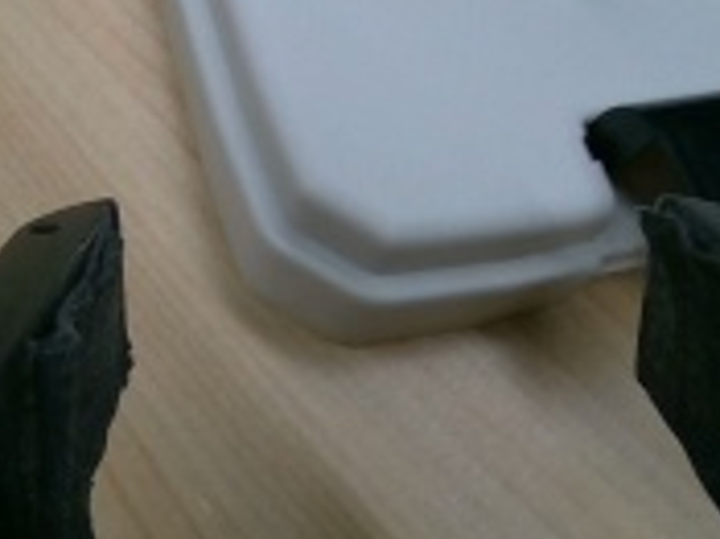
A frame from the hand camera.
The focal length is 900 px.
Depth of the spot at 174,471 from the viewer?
141 mm
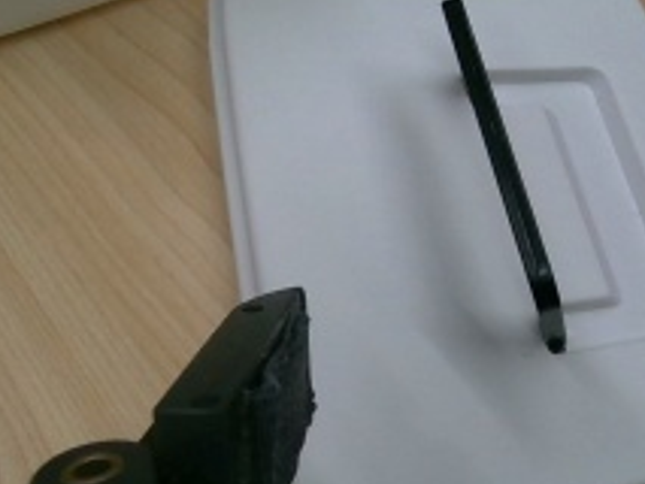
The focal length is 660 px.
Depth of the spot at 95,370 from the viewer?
210 mm
